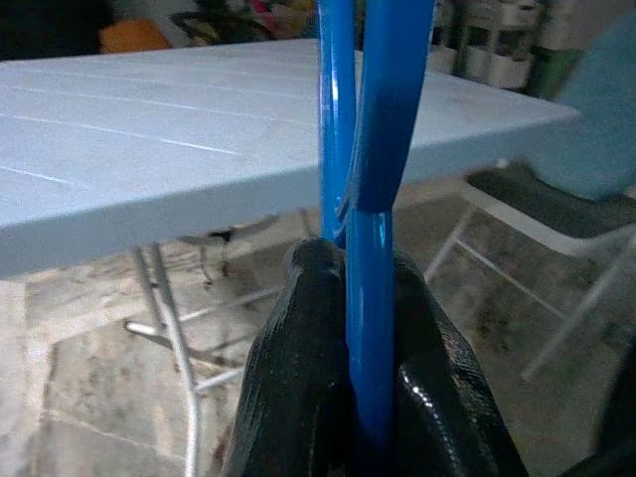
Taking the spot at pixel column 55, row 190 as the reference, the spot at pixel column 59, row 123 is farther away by 13 cm.
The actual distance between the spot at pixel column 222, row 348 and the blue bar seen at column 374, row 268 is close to 106 cm.
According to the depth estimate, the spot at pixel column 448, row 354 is 6 cm from the camera.
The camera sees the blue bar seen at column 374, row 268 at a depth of 6 cm.
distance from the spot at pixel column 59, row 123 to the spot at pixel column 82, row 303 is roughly 92 cm
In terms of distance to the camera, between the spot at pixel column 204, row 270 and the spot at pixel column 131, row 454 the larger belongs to the spot at pixel column 204, row 270.
